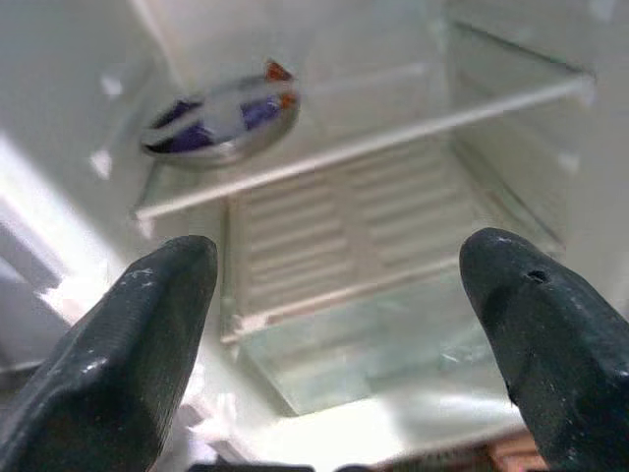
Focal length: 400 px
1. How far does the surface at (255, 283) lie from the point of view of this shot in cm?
Somewhere near 46.5 cm.
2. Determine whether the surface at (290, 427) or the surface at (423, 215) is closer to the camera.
The surface at (423, 215) is closer.
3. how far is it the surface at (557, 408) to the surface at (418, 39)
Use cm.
Around 51.8 cm.
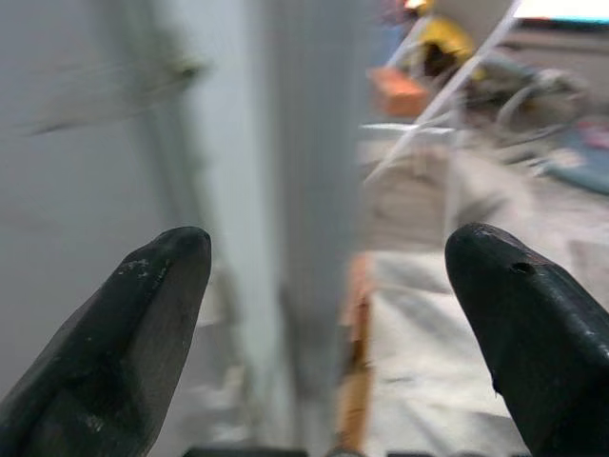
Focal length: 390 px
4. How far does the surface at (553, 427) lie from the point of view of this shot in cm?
Somewhere near 6.4 cm.
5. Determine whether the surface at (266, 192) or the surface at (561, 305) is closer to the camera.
The surface at (561, 305) is closer.
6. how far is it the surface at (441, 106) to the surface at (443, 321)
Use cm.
Around 53.3 cm.
